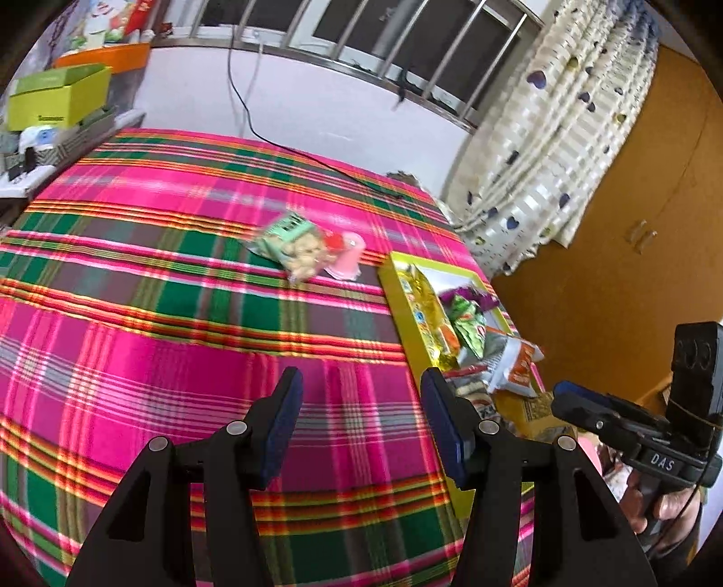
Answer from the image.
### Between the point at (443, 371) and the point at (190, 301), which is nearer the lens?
The point at (190, 301).

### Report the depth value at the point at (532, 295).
94.9 centimetres.

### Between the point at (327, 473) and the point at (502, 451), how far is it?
14.0 centimetres.

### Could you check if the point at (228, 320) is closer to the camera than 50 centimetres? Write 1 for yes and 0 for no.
1

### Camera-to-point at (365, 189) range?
50.6 centimetres.

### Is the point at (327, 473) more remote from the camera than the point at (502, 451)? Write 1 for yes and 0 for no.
1

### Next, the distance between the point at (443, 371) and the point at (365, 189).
39.1 centimetres.

